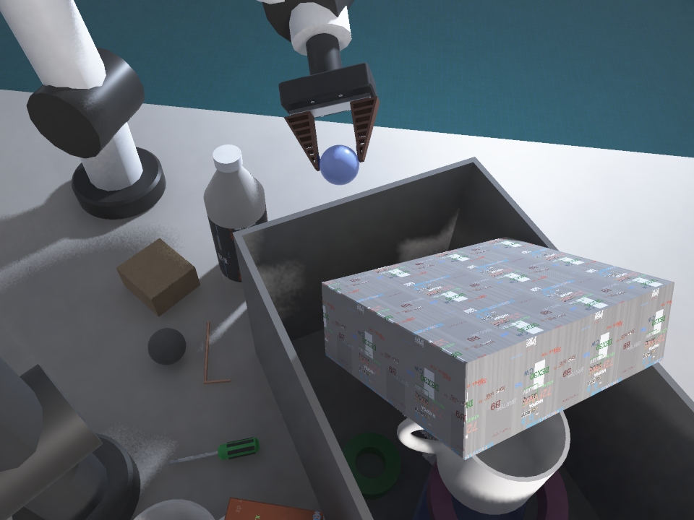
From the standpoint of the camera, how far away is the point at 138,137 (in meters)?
0.90

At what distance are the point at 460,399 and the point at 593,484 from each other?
13.38 inches

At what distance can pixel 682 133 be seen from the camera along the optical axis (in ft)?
7.79

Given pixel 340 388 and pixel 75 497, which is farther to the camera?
pixel 340 388

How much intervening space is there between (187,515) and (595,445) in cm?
39.4

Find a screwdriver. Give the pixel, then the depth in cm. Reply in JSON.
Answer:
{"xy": [226, 451], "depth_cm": 58.0}

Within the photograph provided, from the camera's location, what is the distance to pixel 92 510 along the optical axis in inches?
20.46

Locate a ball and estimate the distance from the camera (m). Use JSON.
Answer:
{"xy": [166, 346], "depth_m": 0.625}

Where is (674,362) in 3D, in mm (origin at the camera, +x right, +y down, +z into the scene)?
(403, 127, 682)

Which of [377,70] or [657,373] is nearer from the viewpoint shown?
[657,373]

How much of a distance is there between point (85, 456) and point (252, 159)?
54.0 cm

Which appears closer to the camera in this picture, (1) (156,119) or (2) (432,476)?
(2) (432,476)

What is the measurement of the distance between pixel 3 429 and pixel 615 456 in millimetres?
498

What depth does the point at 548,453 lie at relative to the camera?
0.41m

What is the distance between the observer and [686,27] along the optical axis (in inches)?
115.45

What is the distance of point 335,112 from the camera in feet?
2.20

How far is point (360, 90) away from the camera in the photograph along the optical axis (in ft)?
2.09

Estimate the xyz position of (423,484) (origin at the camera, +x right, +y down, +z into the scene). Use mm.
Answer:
(80, 235, 578)

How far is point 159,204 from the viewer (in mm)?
813
